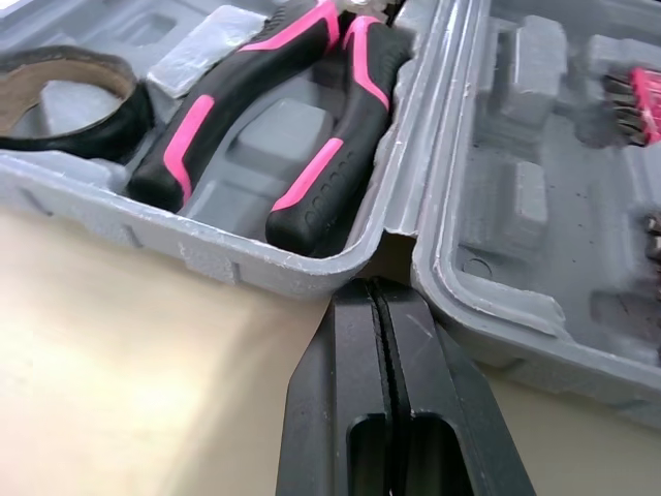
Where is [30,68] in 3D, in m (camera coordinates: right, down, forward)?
(-0.083, -0.049, 0.109)

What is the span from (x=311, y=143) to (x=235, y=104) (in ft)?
0.077

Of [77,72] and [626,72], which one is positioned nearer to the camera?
[77,72]

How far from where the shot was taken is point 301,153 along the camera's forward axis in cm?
11.6

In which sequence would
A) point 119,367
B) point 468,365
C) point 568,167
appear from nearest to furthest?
point 468,365 → point 119,367 → point 568,167

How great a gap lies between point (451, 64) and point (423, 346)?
0.094 metres

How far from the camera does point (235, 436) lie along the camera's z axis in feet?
0.285

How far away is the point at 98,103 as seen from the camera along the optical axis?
11.1 cm

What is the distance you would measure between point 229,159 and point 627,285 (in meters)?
0.113

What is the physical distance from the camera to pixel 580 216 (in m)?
0.121

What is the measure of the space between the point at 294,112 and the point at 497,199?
2.63 inches

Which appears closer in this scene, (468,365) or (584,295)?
(468,365)

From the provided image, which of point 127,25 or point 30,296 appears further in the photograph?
point 127,25

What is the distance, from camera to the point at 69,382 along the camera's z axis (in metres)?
0.090

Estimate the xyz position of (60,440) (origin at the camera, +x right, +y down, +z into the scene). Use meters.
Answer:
(-0.058, 0.040, 0.084)

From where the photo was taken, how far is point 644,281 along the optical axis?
4.26 inches

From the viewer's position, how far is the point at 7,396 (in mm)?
88

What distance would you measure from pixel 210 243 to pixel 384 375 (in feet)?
0.142

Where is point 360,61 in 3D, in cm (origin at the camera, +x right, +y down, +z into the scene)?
(0.8, -5.6, 12.3)

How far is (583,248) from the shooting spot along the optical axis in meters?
0.114

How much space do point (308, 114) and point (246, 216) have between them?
0.136 ft

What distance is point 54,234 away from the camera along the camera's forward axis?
0.105 m

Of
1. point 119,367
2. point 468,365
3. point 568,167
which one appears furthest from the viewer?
point 568,167
